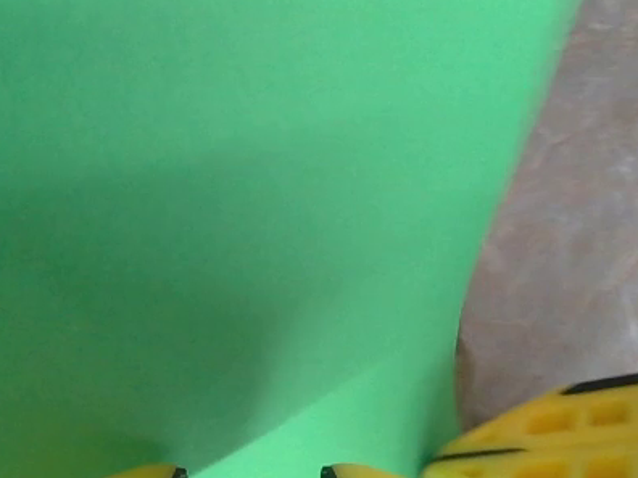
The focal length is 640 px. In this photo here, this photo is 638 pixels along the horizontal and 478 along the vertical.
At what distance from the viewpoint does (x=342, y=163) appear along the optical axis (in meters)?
0.113

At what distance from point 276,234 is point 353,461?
55mm

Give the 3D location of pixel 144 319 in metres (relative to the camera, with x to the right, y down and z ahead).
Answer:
(-0.026, 0.012, 0.093)

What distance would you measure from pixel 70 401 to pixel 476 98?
0.326ft

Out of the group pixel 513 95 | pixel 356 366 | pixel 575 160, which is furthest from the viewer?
pixel 575 160

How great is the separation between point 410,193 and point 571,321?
0.270 feet

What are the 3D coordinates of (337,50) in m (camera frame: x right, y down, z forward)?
(0.003, -0.030, 0.103)

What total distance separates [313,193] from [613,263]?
0.122m

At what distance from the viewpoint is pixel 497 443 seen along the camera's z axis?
14.6cm

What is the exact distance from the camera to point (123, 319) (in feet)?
0.297

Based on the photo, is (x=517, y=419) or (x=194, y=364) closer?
(x=194, y=364)

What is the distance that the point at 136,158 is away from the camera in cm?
8.5

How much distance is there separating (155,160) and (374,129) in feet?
0.146

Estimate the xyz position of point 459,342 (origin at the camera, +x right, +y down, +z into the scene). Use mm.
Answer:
(33, 24, 152)

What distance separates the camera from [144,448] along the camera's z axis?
97mm

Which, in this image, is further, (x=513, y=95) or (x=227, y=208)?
(x=513, y=95)

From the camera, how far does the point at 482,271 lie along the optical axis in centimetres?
15.3

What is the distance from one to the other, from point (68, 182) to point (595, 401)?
0.124m

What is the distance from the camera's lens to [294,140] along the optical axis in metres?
0.104

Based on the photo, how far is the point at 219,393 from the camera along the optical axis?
0.104 m

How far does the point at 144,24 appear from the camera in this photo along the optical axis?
7.9cm

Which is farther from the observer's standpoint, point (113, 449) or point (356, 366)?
point (356, 366)

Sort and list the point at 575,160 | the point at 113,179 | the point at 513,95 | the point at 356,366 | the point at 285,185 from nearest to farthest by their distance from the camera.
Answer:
the point at 113,179, the point at 285,185, the point at 356,366, the point at 513,95, the point at 575,160
